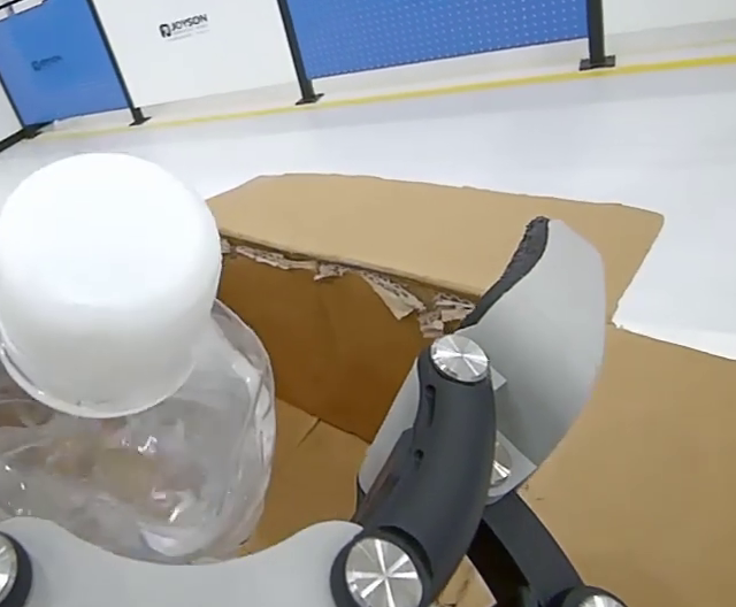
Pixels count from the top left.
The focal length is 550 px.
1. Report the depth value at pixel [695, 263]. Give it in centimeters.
~156.5 cm.
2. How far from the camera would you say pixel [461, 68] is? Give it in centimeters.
~302.9 cm.
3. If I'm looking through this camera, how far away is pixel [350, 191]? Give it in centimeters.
~39.9 cm.
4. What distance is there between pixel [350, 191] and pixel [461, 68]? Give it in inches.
~114.9 in.
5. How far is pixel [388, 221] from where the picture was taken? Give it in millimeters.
~358 mm.
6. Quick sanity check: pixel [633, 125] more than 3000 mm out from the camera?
No.
